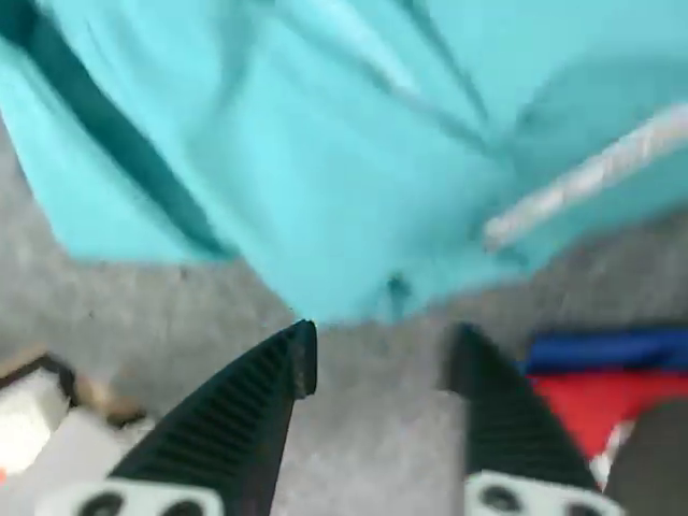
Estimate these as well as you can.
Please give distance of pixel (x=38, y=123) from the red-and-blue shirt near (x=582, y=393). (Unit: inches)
7.8 in
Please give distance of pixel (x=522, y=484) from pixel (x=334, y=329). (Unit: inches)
5.3 in
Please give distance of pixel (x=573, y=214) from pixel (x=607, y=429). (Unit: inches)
2.9 in
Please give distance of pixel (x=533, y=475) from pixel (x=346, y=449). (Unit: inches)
7.0 in
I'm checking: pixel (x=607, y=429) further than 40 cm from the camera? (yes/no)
no
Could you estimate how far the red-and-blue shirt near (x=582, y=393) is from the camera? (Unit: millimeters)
172 mm
